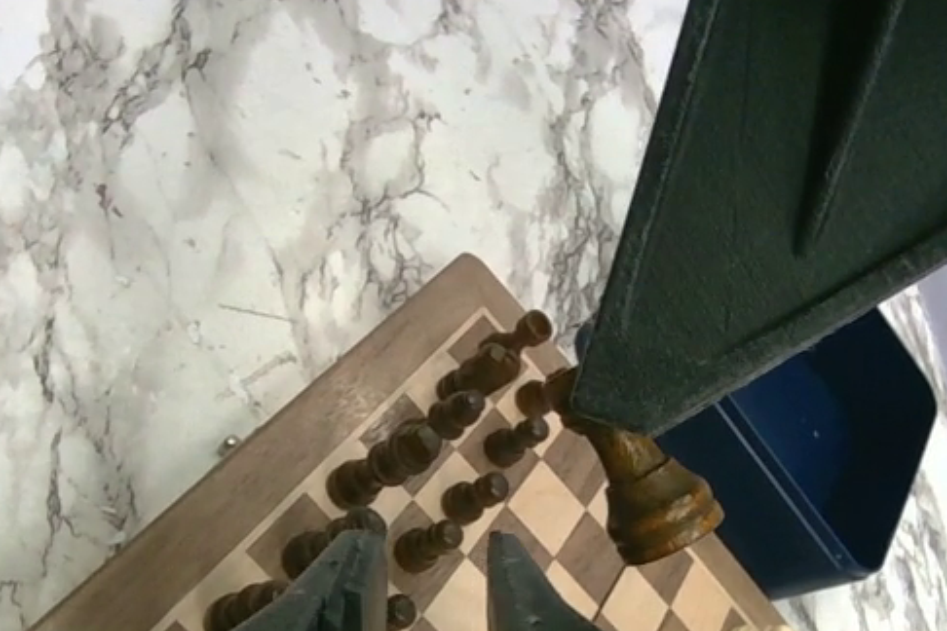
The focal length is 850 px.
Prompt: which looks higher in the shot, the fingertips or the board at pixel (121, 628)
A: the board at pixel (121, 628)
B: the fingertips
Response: B

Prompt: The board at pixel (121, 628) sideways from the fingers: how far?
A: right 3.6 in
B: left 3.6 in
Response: B

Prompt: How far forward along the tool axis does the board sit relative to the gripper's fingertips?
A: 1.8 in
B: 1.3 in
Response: B

